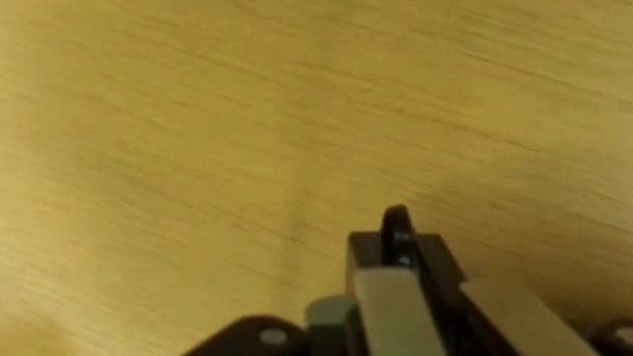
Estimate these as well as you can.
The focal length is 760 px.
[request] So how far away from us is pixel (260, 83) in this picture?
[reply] The camera is 30.8 cm from pixel (260, 83).
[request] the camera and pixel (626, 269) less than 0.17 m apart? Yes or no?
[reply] No.
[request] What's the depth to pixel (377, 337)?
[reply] About 11.9 cm.
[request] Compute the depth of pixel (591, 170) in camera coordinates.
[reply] About 28.9 cm from the camera.
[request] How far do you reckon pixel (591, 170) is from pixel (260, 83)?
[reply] Just about 13.0 cm.
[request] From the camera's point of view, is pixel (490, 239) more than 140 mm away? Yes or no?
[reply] Yes.
